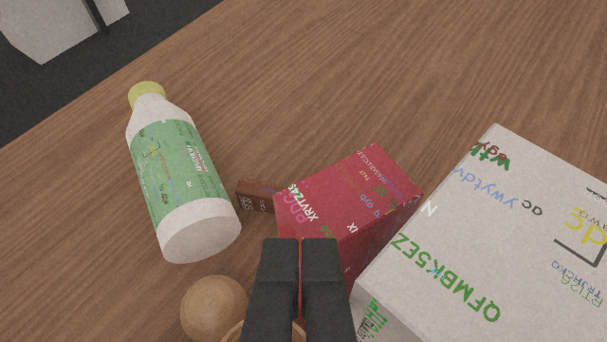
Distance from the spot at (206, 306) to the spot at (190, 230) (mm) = 46 mm
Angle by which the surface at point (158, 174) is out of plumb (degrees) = 69°
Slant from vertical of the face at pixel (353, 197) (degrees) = 90°
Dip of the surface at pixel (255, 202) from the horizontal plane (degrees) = 90°
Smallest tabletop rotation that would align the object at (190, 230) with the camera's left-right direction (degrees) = 62°
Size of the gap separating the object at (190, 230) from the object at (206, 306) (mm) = 22 mm
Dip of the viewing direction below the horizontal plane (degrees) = 56°
